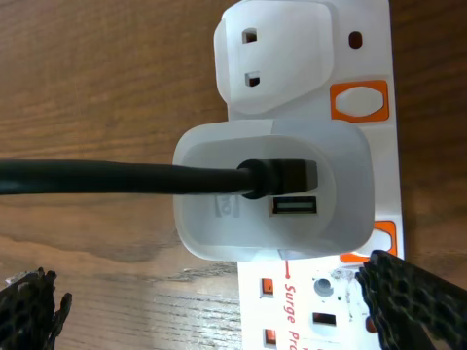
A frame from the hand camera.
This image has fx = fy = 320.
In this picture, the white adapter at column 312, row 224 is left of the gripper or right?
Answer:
The answer is right.
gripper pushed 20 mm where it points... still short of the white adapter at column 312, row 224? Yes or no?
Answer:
no
